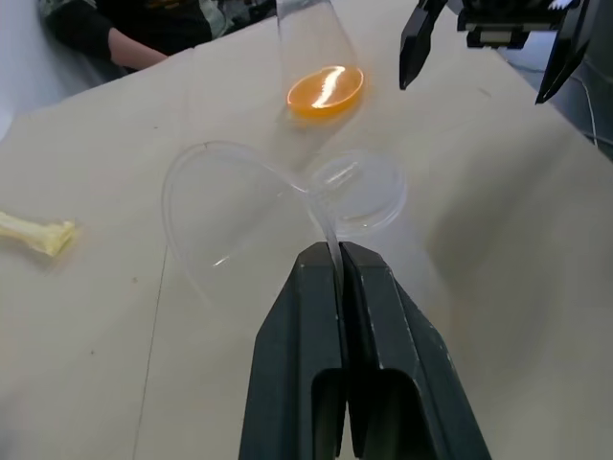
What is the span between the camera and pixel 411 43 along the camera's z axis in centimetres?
26.1

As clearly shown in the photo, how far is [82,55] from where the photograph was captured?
1029 millimetres

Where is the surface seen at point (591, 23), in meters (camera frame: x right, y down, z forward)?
(0.166, -0.122, 0.217)

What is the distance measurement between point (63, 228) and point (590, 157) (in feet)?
1.82

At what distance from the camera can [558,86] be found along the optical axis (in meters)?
0.23

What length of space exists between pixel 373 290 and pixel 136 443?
0.913ft

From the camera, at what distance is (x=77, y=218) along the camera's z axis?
1.580 ft

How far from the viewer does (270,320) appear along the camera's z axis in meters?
0.07

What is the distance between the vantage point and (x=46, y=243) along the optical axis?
1.463 feet

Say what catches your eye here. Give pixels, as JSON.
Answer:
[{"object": "funnel", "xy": [240, 216]}]

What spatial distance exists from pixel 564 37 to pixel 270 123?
328 mm

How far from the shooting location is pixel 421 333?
64mm

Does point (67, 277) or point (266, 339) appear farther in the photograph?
point (67, 277)

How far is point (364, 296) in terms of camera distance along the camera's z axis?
0.07 metres

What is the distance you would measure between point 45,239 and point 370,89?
1.415 feet

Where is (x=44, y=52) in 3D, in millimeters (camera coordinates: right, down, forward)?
(-627, -433, 893)

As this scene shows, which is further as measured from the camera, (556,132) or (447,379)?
(556,132)

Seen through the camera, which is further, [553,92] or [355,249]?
[553,92]
